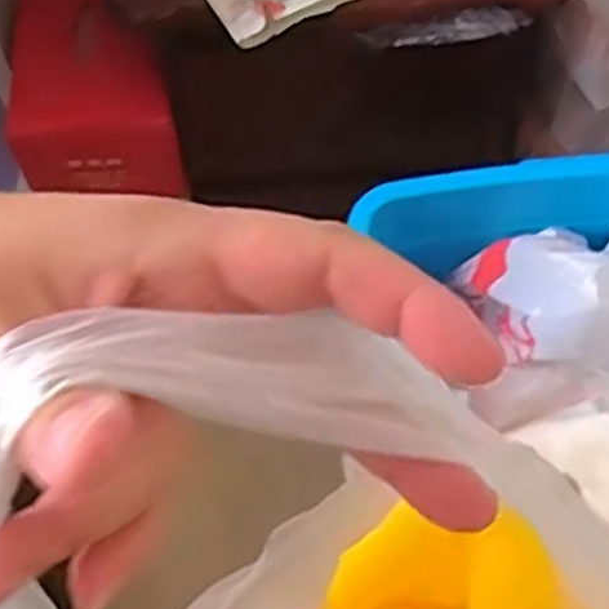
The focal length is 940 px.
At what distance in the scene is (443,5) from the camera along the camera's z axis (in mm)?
995

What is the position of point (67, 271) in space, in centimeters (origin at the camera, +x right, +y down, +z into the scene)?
(-4.9, -0.7, 19.4)

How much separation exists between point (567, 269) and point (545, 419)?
256 mm

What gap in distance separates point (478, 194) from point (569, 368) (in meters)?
0.21

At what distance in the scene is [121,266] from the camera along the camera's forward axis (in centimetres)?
19.5

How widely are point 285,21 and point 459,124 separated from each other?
19.16 inches

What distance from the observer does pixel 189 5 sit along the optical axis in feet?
3.26

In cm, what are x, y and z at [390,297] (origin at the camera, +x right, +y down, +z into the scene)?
(1.7, -0.2, 19.4)

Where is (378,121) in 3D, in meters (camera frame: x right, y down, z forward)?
(0.111, -0.273, 1.391)

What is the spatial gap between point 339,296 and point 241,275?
2.1 centimetres

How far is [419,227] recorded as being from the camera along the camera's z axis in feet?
3.52

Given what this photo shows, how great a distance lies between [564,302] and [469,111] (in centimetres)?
60.6

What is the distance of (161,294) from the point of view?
0.20 metres

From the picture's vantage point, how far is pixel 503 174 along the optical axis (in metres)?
1.04

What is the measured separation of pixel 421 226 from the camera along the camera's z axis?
1072 millimetres

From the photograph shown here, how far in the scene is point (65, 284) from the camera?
195 mm

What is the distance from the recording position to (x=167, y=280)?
0.20m
